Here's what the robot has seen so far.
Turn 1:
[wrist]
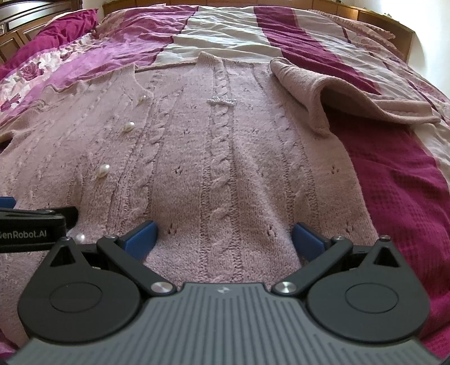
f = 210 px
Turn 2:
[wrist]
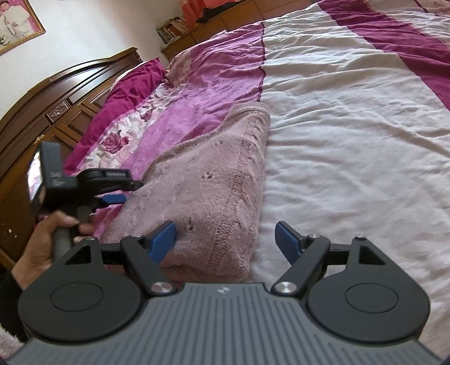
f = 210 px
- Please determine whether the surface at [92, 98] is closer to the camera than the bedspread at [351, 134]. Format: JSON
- {"answer": false}
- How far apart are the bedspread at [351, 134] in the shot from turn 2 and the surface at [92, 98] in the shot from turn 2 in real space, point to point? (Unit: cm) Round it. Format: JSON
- {"answer_cm": 146}
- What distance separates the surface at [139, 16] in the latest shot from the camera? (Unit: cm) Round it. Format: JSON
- {"answer_cm": 181}
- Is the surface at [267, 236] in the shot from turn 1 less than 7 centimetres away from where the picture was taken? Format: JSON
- {"answer": false}
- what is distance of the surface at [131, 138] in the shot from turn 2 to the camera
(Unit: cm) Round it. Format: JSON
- {"answer_cm": 75}
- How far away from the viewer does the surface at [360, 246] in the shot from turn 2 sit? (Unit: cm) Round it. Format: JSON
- {"answer_cm": 8}
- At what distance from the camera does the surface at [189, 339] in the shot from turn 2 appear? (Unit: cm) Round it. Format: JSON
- {"answer_cm": 4}
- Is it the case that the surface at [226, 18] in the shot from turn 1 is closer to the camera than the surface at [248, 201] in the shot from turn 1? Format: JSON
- {"answer": false}
